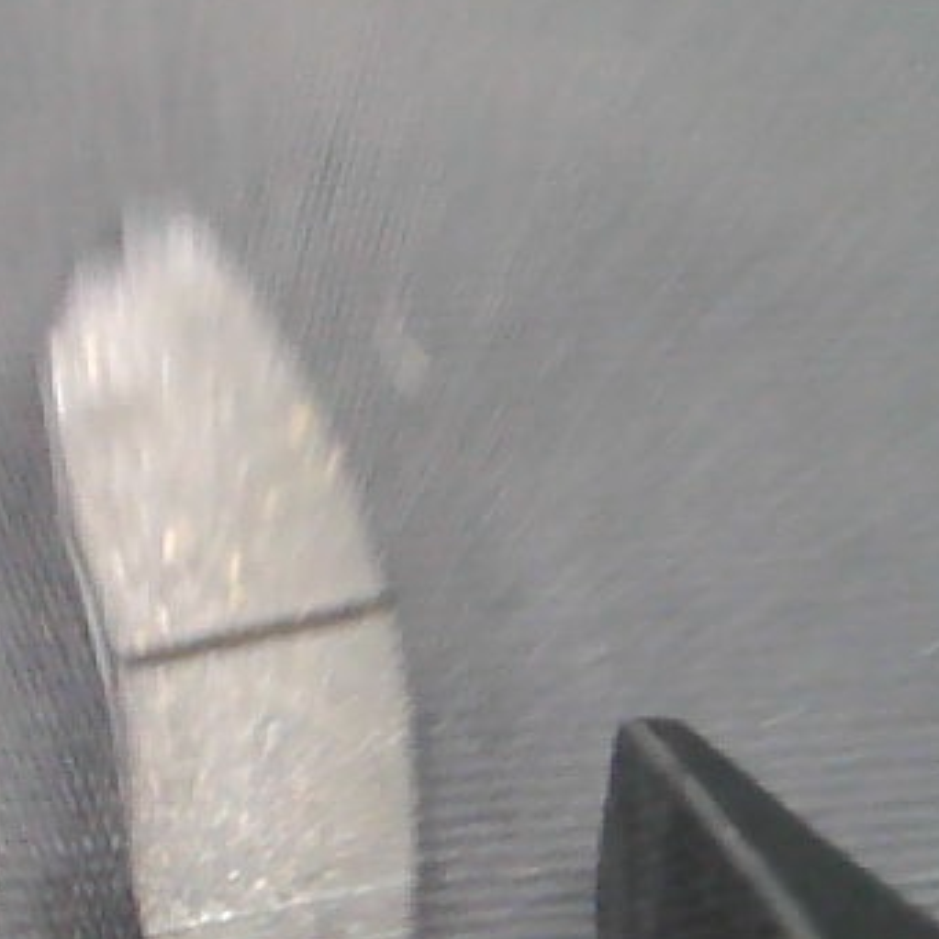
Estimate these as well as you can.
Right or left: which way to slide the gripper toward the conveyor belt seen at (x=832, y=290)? right
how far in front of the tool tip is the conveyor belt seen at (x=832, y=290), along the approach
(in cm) 8.6
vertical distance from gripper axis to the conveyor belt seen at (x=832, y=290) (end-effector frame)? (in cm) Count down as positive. -2.6
